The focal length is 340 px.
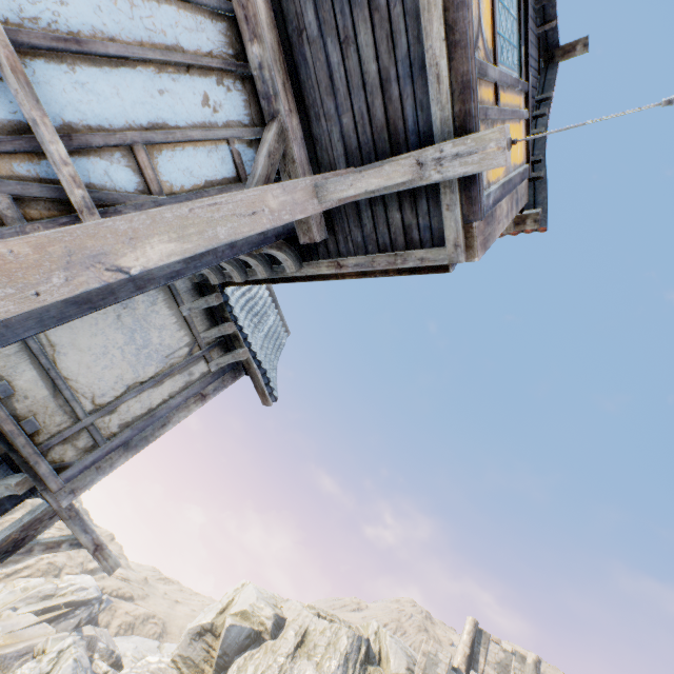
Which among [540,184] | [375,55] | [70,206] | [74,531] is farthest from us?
[540,184]

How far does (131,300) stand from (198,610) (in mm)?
78971

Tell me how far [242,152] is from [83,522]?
527 cm

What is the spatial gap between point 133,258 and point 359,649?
1388 inches

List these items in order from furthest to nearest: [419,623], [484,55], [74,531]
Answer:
[419,623], [74,531], [484,55]

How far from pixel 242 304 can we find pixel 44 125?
472 centimetres

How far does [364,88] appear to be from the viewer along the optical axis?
111 inches

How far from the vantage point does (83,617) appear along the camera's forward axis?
97.6ft

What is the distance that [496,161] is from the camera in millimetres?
2369

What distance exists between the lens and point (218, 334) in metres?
5.52

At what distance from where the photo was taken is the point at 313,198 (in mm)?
2543

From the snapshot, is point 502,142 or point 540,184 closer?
point 502,142

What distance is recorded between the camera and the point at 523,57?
4289mm

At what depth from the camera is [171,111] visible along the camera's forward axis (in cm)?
263

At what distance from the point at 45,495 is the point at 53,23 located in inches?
179

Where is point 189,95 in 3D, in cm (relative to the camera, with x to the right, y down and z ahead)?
(-120, -197, 274)

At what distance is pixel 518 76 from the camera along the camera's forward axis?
407 centimetres

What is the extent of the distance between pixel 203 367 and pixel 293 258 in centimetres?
268

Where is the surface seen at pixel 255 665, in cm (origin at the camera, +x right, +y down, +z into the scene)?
(-632, 2540, 2609)

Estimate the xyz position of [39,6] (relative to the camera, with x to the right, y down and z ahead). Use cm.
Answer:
(-176, -195, 199)

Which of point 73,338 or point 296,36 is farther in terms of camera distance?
point 73,338

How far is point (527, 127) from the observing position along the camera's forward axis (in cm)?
460

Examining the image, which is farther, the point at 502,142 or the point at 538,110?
the point at 538,110
